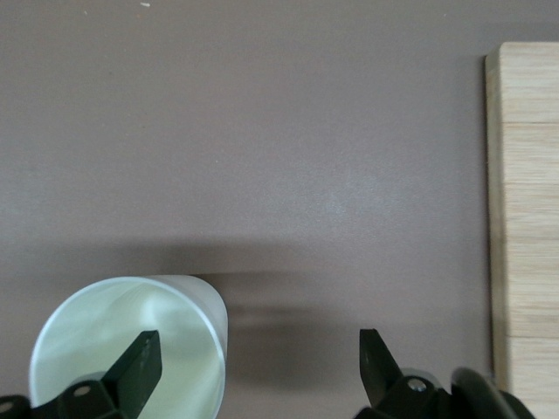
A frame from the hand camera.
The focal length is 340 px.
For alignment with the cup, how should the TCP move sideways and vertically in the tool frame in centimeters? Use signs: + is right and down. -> -7.8, -0.5
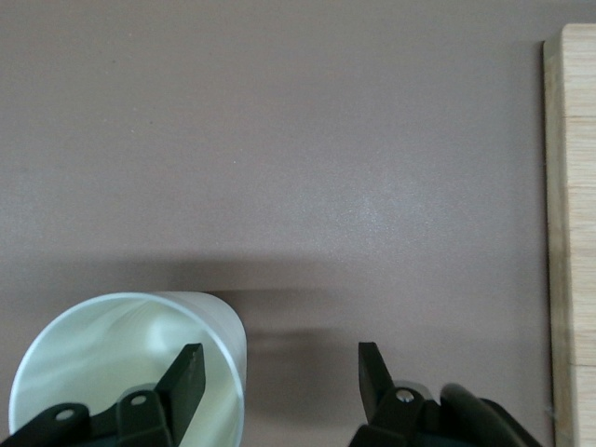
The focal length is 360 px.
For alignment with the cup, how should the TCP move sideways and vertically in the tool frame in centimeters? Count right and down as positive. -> -7.3, -0.6
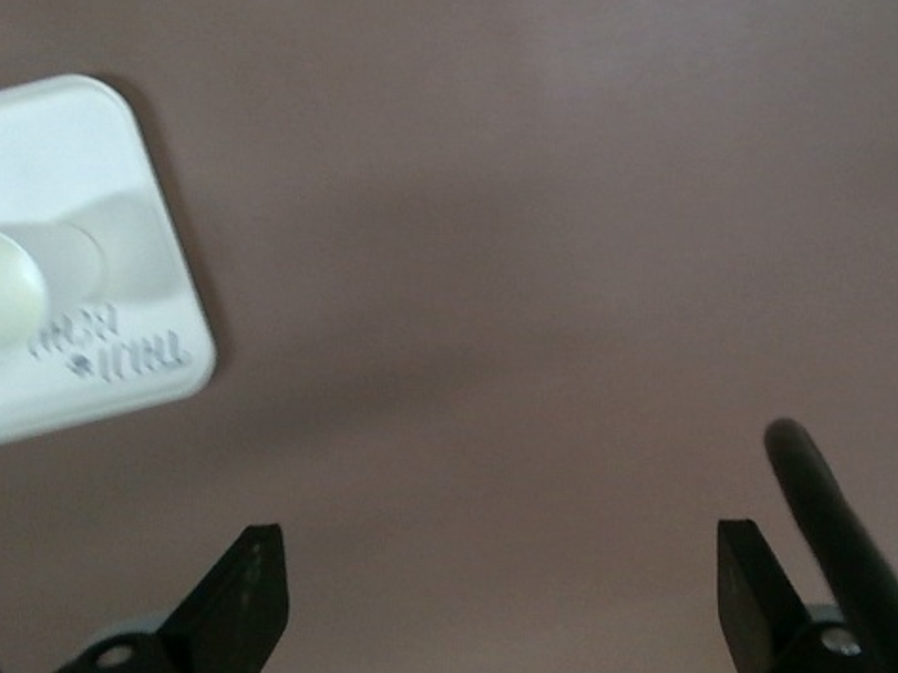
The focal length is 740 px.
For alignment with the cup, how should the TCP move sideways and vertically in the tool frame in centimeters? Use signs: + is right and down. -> -30.7, -2.0
